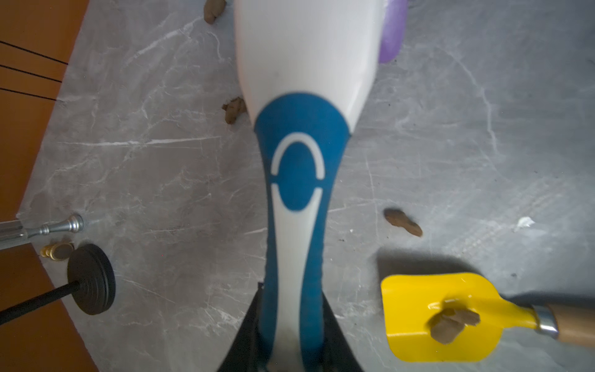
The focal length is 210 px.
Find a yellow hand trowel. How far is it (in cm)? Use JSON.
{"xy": [416, 296], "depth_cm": 17.9}
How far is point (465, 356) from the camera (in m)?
0.166
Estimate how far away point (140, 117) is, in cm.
30.2
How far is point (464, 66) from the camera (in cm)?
16.5
